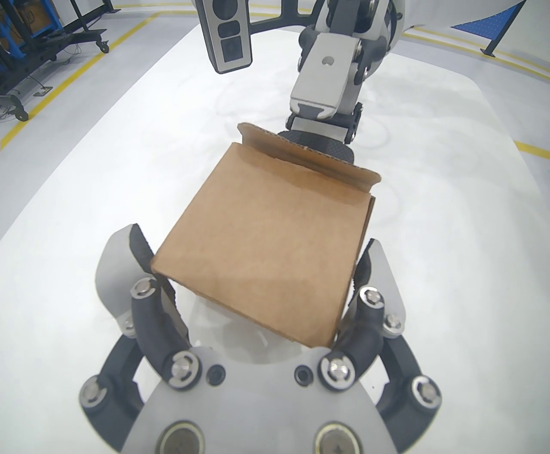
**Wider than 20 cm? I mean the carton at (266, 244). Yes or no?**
No

